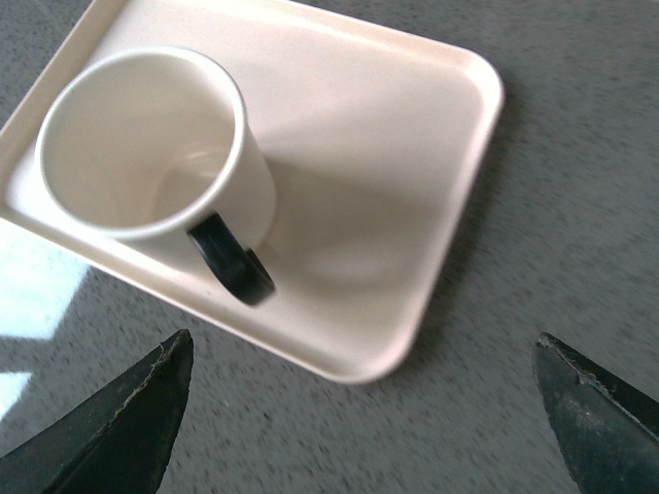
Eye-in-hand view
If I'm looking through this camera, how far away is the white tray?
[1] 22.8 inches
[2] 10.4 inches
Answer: [2] 10.4 inches
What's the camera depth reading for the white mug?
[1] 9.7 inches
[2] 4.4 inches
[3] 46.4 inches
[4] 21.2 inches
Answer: [1] 9.7 inches
